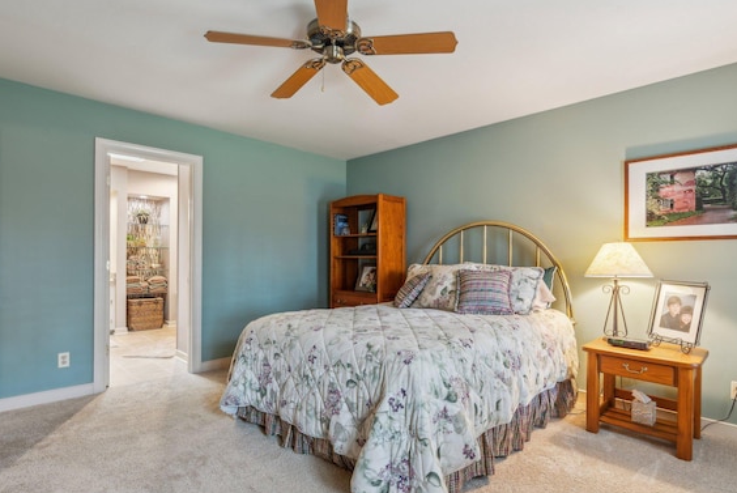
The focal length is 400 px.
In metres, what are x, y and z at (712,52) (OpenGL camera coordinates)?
(2.07, 1.16, -2.48)

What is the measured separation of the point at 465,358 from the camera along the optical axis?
195cm

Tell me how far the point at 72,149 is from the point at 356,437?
306 cm

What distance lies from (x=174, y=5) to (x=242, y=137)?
7.24 ft

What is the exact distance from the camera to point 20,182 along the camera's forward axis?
2.83m

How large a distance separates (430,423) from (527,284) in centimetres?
167

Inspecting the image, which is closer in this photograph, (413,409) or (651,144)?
(413,409)

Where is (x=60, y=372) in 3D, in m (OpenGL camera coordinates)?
(-2.39, -0.98, -2.99)

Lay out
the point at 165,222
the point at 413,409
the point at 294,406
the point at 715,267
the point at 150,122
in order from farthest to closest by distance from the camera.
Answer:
the point at 165,222 → the point at 150,122 → the point at 715,267 → the point at 294,406 → the point at 413,409

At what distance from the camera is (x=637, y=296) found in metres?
2.92

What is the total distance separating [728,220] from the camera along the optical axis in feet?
8.50

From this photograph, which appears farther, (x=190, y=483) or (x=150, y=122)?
(x=150, y=122)

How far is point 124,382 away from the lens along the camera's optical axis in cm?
342

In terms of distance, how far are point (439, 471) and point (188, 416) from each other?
1928 millimetres

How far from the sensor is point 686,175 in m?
2.74

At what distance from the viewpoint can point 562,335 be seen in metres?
2.81

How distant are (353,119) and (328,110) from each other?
299 mm

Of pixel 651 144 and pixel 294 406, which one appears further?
pixel 651 144

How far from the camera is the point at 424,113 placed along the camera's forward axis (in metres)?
3.46

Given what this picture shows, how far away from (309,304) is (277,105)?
2.38 metres

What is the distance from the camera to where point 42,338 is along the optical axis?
9.52 feet

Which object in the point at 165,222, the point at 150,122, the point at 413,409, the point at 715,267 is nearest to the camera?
the point at 413,409

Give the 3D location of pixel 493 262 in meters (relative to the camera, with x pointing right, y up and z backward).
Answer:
(1.16, -0.15, -3.73)
